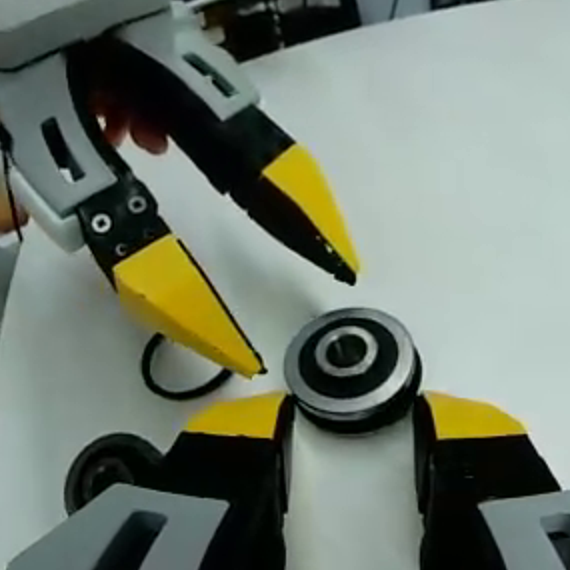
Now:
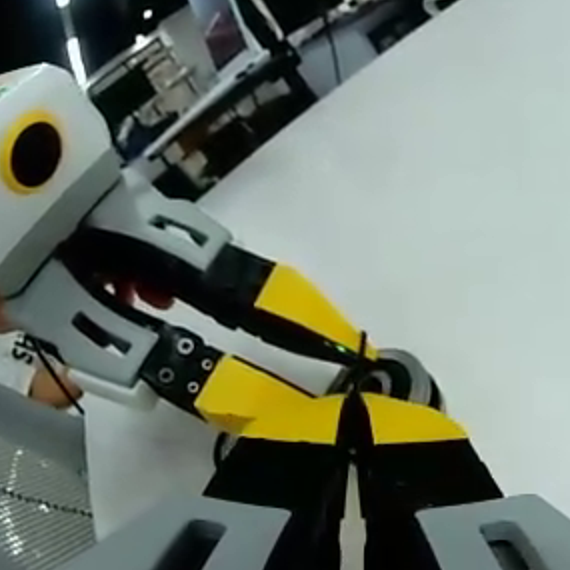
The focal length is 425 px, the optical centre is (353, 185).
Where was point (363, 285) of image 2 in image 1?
[359, 231]
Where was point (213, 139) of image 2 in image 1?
[238, 22]
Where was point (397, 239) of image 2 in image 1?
[410, 198]
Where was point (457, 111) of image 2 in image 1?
[508, 97]
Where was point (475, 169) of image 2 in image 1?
[512, 163]
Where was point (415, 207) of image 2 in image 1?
[438, 173]
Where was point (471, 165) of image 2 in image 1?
[508, 157]
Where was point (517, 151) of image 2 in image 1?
[559, 165]
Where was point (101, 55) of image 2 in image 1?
out of view
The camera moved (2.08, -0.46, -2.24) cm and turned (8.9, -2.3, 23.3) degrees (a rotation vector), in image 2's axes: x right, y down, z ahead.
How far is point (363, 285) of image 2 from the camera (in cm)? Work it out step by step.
In image 1: (359, 231)
Lens distortion: small
Without the rotation = (359, 231) rotated by (-8.9, 2.3, -23.3) degrees = (408, 288)
Shift in x = 408 − 363 = 45 px
Pixels from centre = 408 − 353 = 55 px
Depth = (focal length × move right − pixels from centre × move ahead) / shift = (425 × 2.08 − 55 × (-2.24)) / 45 = (884 − (-123.2)) / 45 = 1007.2 / 45 = 22.4 cm
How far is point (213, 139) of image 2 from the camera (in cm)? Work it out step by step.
In image 1: (238, 22)
Lens distortion: too large to triangulate
Estimated depth ≈ 339.9 cm
